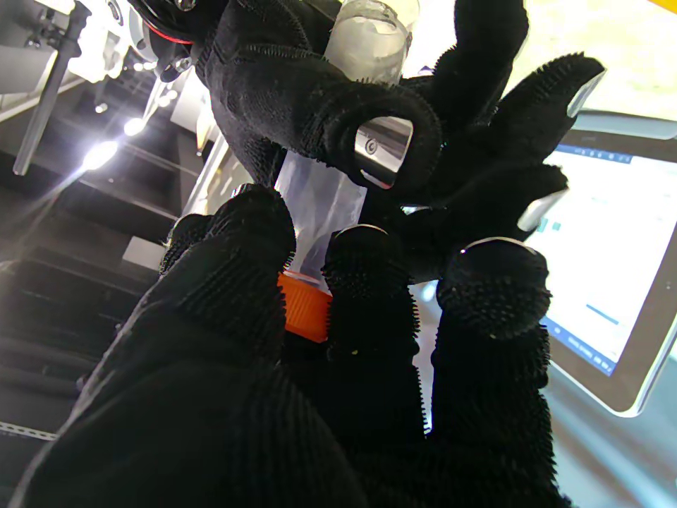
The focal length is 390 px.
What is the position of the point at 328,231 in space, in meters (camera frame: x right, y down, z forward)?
(-0.004, -0.008, 0.136)

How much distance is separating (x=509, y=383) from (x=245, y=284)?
74 mm

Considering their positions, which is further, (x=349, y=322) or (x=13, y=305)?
(x=13, y=305)

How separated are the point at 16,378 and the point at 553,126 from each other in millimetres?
3065

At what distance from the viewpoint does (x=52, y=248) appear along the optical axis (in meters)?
3.44

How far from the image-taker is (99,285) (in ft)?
10.89

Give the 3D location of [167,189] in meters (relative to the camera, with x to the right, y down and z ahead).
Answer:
(-1.979, -0.749, 4.237)

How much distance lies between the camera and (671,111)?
50.4 centimetres

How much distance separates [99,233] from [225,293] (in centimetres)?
475.1

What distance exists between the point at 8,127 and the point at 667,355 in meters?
5.43

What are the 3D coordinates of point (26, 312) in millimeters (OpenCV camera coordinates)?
(-2394, 448, 2665)

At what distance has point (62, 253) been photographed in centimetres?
343.6

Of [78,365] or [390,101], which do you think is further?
[78,365]

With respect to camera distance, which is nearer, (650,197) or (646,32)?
(646,32)

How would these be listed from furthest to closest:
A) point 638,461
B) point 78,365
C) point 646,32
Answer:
point 78,365
point 638,461
point 646,32

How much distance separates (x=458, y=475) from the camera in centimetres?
9.1

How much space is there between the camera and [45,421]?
207.2 centimetres

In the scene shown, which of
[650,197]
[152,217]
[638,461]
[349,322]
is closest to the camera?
[349,322]

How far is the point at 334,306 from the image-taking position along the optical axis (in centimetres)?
12.9

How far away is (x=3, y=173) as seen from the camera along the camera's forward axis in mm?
3797

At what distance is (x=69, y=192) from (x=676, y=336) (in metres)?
4.97

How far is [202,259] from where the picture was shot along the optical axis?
0.257 feet

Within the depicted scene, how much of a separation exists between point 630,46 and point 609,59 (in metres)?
0.05
